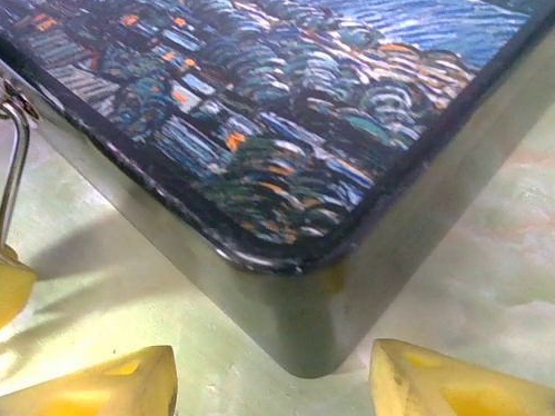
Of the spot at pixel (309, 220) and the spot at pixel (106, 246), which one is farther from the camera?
the spot at pixel (106, 246)
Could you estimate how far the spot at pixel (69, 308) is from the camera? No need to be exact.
About 6 inches from the camera.
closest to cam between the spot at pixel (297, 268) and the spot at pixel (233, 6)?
The nearer one is the spot at pixel (297, 268).
